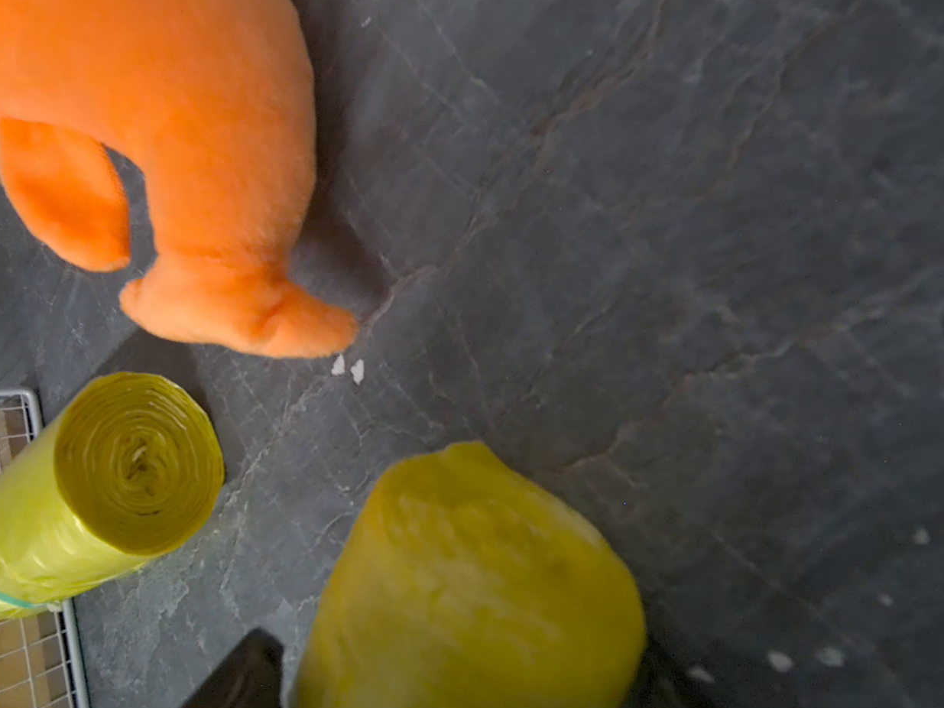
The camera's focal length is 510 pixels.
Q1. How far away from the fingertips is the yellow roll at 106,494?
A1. 11.3 cm

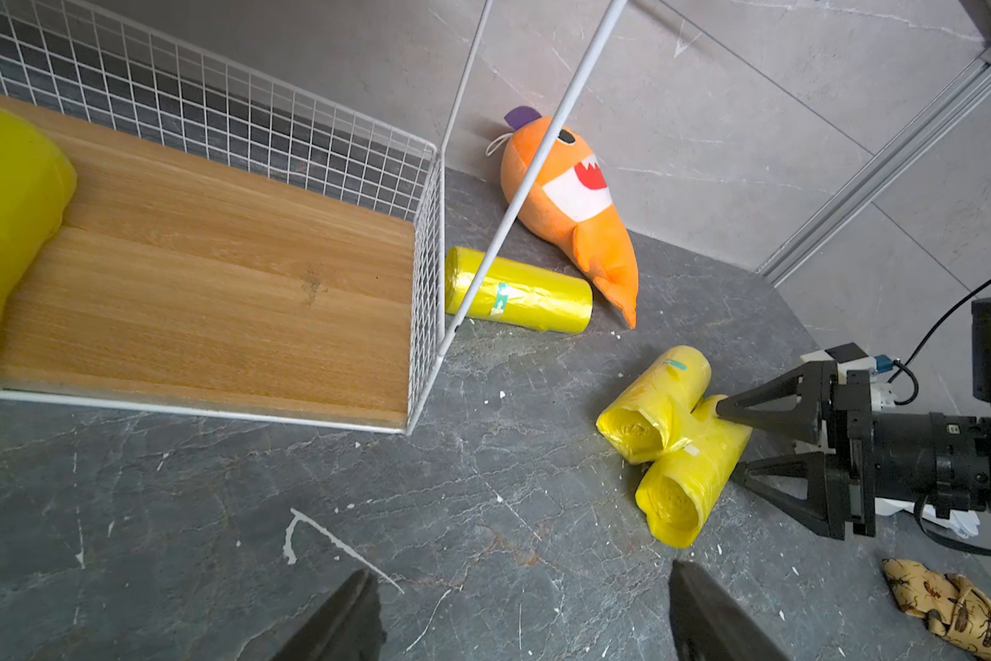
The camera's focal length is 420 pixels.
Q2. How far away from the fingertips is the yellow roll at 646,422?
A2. 24.2 cm

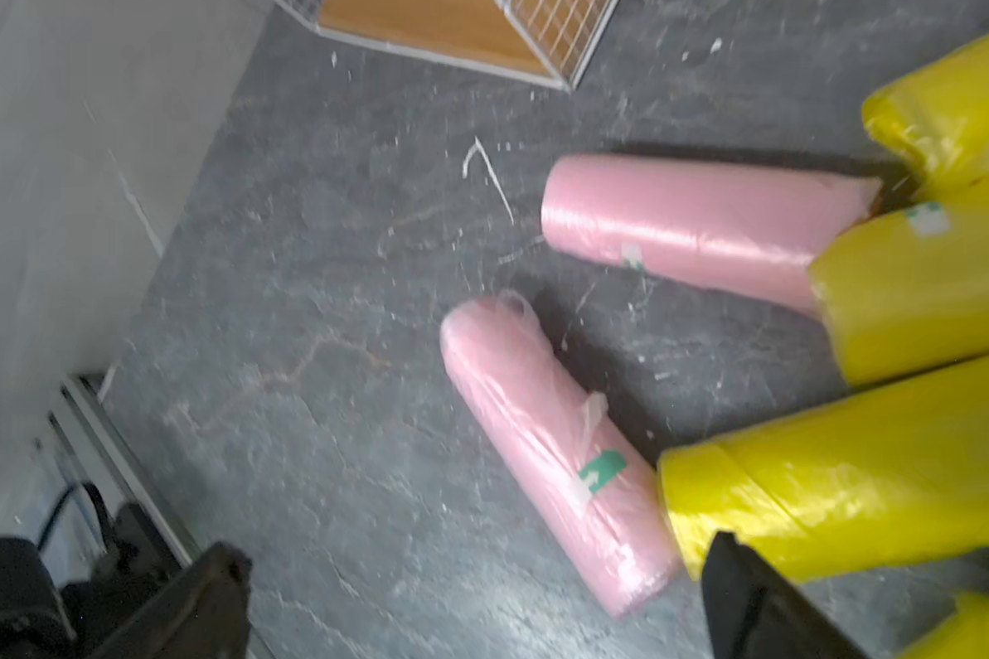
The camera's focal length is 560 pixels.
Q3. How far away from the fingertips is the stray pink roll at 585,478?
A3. 14.2 cm

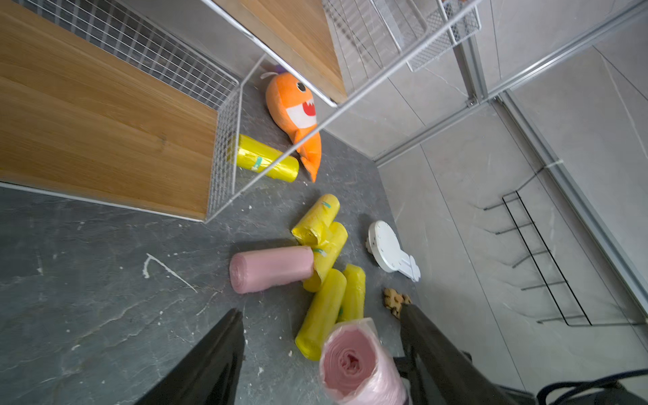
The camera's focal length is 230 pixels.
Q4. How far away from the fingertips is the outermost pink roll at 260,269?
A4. 23.0 cm

